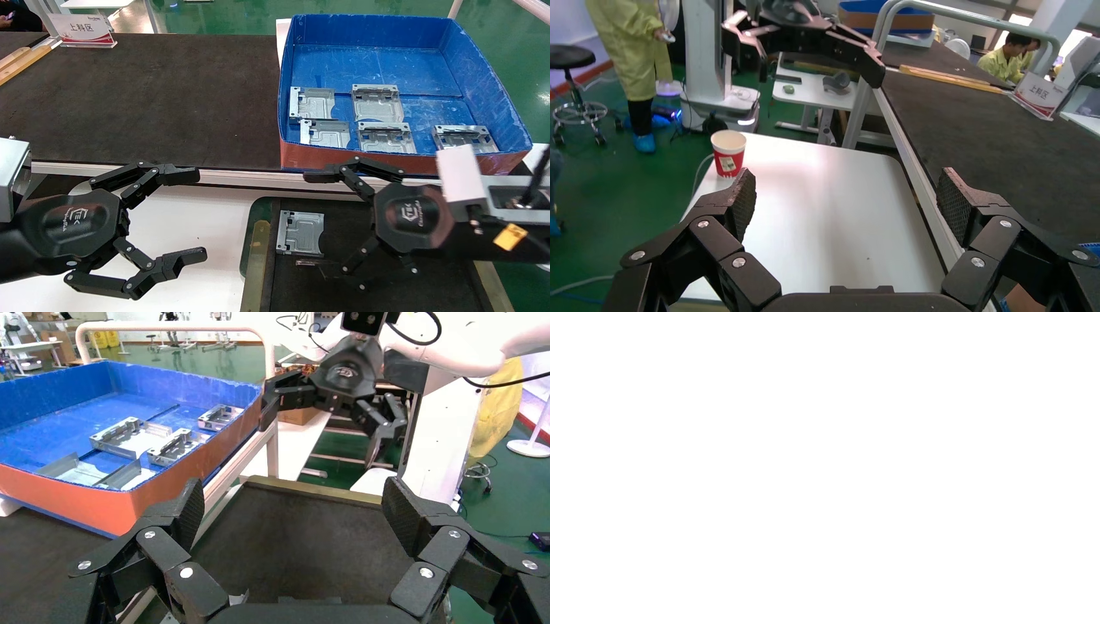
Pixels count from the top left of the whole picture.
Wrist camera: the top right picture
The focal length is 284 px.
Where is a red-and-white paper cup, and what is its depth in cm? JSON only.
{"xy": [728, 152], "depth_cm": 70.4}
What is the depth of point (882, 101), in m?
0.850
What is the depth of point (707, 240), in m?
0.091
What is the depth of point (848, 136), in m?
1.301
